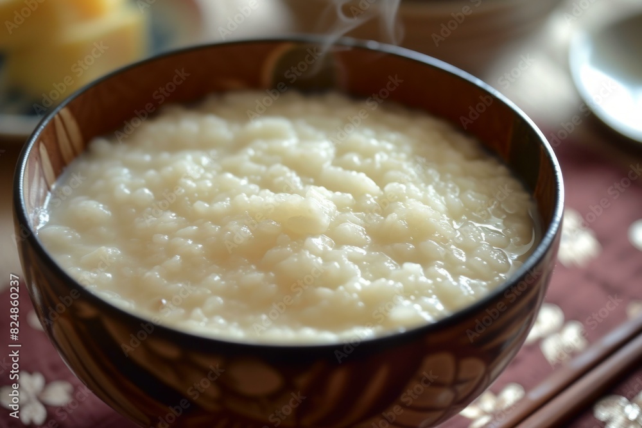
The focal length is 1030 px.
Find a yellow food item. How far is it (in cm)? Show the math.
Pixel: (78, 52)
Edges: (11, 83), (144, 23)
Span in the image = sqrt((144 - 11)**2 + (83 - 23)**2) = 146 px
True span ~ 5.0 cm
Depth = focal length * true span / span in the image = 1030 * 5.0 / 146 = 35.3 cm
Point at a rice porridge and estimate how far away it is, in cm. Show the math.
Pixel: (288, 219)
Edges: (45, 219), (535, 222)
Span in the image = sqrt((535 - 45)**2 + (222 - 219)**2) = 490 px
True span ~ 12.0 cm
Depth = focal length * true span / span in the image = 1030 * 12.0 / 490 = 25.2 cm
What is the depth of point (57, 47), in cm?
35.2
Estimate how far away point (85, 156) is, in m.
0.278
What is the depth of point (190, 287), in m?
0.234
